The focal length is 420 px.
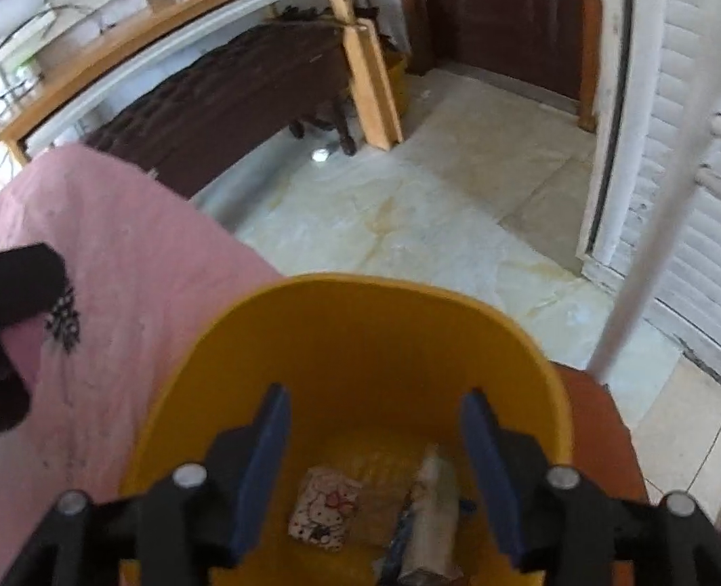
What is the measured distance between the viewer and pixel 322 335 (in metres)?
0.270

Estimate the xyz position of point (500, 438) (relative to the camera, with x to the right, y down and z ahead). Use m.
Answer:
(0.033, 0.034, 0.090)

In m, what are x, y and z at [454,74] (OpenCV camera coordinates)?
(0.411, -0.977, 1.650)

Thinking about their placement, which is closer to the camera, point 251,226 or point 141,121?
point 141,121

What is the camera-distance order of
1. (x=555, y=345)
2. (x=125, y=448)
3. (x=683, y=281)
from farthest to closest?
(x=555, y=345) → (x=683, y=281) → (x=125, y=448)

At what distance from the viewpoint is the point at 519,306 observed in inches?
36.83

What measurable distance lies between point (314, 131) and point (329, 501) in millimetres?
1519

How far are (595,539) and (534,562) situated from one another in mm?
13

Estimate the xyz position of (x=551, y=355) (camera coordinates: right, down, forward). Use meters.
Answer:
(0.419, 0.137, 0.843)

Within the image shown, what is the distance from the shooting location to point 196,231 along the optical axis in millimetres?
316

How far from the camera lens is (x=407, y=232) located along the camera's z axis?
45.90 inches

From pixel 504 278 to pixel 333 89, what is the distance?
0.780 m

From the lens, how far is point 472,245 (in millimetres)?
1083

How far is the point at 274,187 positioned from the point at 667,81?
1.252 meters

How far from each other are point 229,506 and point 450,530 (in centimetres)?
28.9

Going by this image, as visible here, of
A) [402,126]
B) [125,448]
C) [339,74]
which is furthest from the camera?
[402,126]

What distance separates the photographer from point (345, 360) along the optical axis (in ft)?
0.944

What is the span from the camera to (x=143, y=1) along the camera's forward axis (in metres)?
1.118

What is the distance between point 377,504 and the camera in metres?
0.349

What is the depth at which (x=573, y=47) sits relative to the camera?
1.125m

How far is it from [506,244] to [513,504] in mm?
1063

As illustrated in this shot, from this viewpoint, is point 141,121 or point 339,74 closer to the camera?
point 141,121
